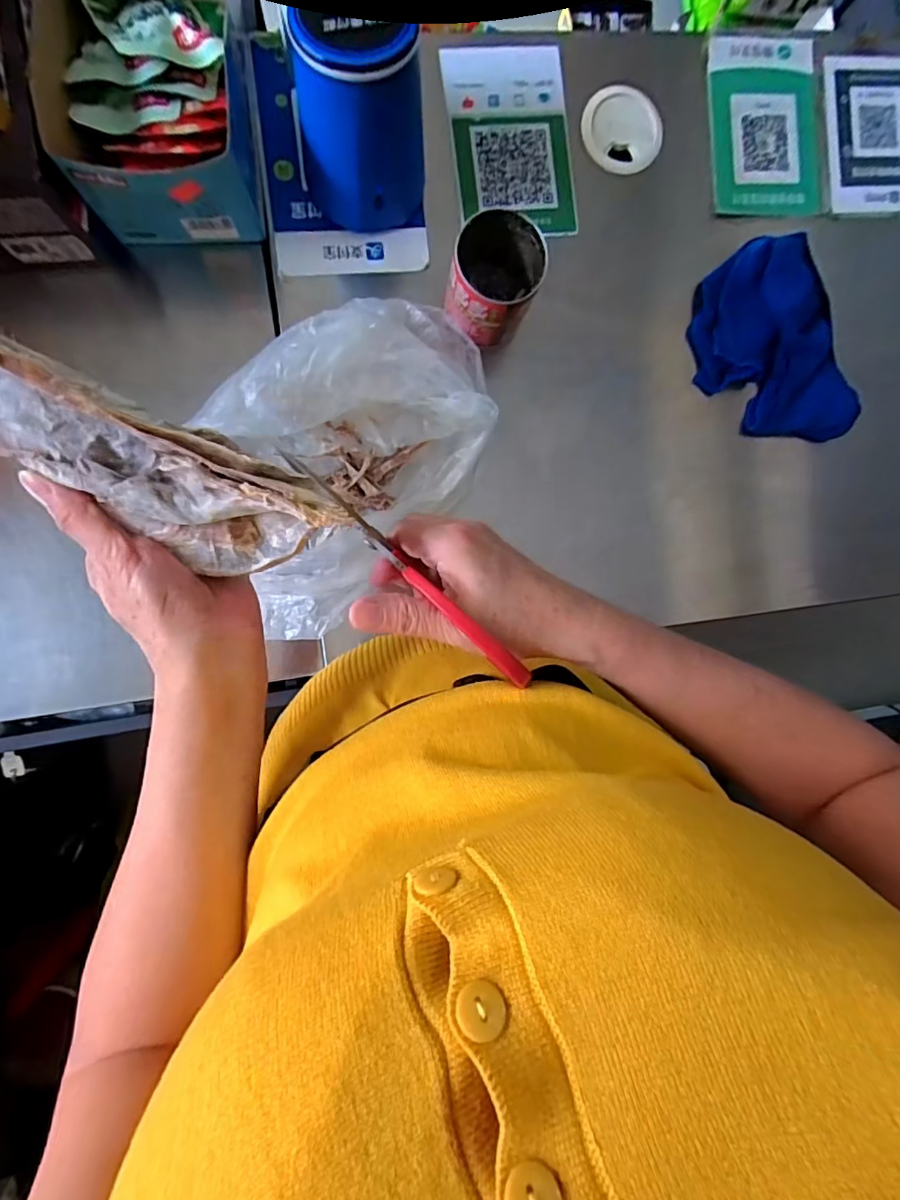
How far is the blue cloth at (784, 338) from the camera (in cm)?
45.3
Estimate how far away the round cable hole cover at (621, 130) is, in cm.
43.6
